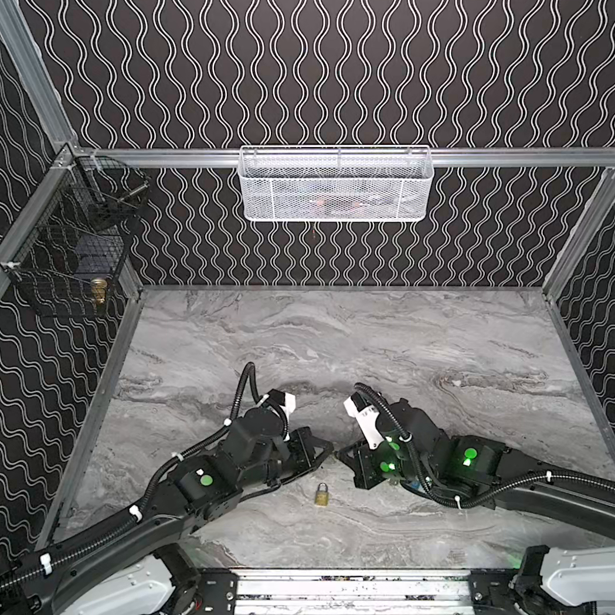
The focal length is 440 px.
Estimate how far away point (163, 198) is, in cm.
105.1
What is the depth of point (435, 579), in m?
0.788
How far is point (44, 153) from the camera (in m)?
0.878
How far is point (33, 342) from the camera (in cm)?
83.8
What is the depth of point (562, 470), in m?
0.509
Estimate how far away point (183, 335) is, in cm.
113.2
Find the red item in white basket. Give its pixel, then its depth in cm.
(322, 201), 97.3 cm
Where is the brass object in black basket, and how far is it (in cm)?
(98, 284), 82.4 cm
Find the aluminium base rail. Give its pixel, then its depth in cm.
(296, 600), 76.8 cm
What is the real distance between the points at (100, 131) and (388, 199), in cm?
62.5
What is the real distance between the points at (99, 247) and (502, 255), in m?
0.990
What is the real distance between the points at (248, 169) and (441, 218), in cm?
48.5
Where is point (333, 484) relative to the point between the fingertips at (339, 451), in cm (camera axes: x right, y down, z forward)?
-0.7, 9.7, 11.7
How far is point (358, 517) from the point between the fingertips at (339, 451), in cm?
17.4
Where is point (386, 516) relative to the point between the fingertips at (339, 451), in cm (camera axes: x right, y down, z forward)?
9.5, 14.7, 8.3
